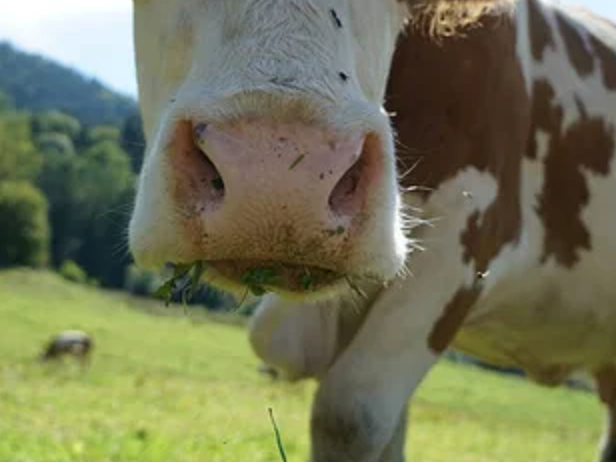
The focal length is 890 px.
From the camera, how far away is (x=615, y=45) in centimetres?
539

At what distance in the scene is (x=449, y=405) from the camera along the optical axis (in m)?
22.4

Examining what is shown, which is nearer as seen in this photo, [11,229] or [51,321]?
[51,321]

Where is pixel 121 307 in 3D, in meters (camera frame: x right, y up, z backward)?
(-8.56, -3.48, -40.71)

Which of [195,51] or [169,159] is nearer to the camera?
[169,159]

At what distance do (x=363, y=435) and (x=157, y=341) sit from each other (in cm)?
2684

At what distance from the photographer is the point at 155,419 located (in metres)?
9.10

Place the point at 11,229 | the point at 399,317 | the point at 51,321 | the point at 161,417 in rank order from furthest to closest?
1. the point at 11,229
2. the point at 51,321
3. the point at 161,417
4. the point at 399,317

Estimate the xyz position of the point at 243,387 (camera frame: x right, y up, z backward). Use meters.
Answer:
(-1.30, -3.09, -17.96)

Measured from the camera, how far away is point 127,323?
3398cm

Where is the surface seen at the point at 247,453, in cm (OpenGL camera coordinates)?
(-43, -155, -636)

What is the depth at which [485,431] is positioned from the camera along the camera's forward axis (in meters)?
14.3

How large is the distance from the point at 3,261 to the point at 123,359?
30723 millimetres

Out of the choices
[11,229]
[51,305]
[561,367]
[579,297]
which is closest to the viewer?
[579,297]

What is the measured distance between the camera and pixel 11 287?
135 feet

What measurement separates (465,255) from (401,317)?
0.38 m

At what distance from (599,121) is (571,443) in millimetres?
11646

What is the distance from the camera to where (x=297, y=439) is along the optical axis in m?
8.34

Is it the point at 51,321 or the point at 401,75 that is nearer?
the point at 401,75

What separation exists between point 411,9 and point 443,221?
820 millimetres

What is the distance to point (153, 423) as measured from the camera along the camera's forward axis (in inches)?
338

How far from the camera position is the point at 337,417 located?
10.2ft

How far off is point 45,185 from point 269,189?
241ft
